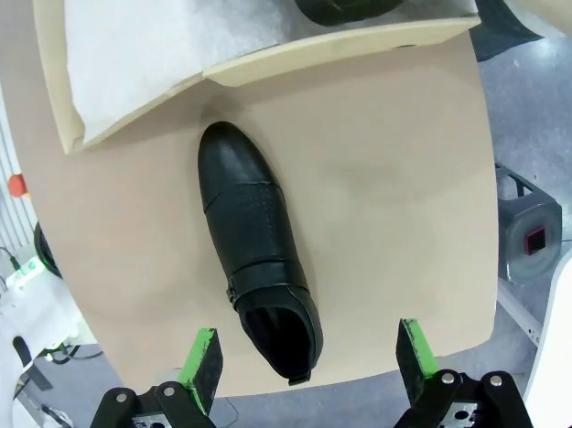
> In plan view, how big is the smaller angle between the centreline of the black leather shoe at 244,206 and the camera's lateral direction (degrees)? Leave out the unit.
72
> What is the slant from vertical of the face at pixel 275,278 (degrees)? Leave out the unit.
45
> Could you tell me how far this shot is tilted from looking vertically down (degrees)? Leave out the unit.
17
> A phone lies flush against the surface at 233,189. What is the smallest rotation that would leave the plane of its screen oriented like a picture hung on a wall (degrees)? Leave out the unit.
73
